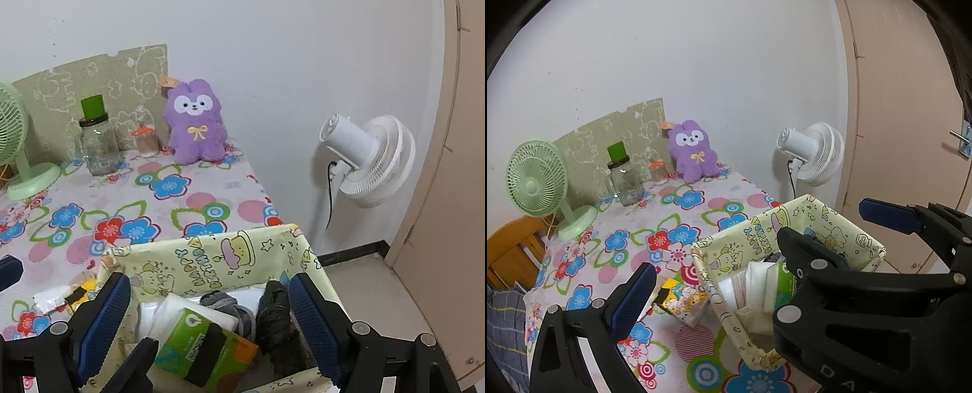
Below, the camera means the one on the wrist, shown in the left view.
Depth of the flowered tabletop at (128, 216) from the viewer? 41.3 centimetres.
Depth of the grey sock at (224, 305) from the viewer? 23.0 centimetres.
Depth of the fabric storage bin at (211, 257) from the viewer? 24.3 centimetres.
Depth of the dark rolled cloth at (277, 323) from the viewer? 19.6 centimetres.
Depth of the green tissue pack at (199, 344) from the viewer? 16.5 centimetres.
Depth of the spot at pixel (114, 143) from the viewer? 53.0 centimetres.
